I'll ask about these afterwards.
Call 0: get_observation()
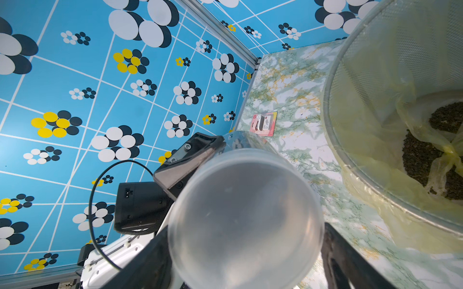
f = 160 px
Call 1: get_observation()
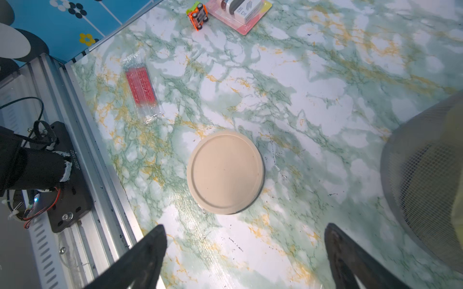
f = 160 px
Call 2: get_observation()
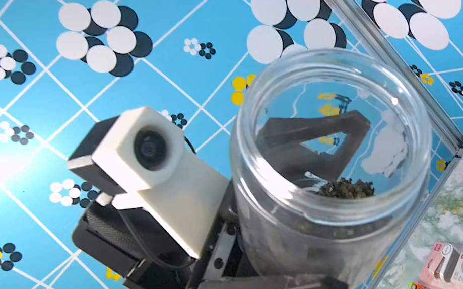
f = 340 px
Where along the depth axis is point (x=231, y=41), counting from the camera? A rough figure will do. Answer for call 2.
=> About 75 cm.
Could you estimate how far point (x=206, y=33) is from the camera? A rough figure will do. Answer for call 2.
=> It's roughly 75 cm from the lens.
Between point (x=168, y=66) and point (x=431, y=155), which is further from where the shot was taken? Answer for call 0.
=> The farther one is point (x=168, y=66).
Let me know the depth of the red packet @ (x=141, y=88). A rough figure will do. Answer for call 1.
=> 34 cm, roughly.
